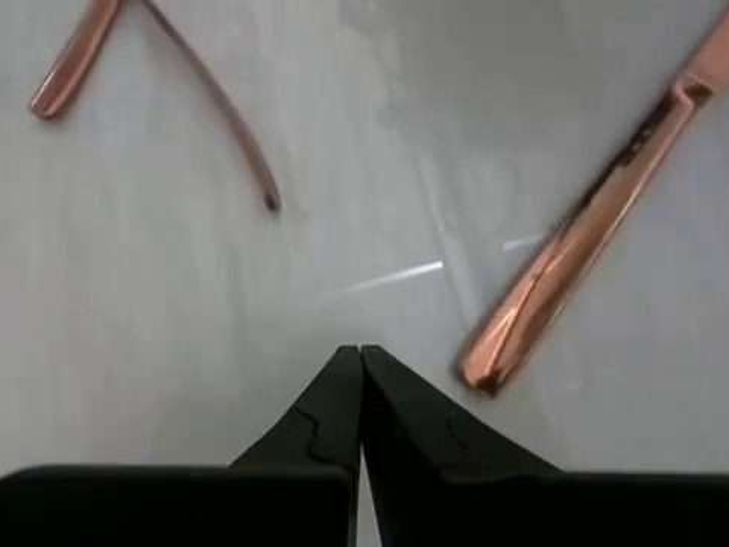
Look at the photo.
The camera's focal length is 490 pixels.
physical length of the utensil handle at <515, 327>: 12 cm
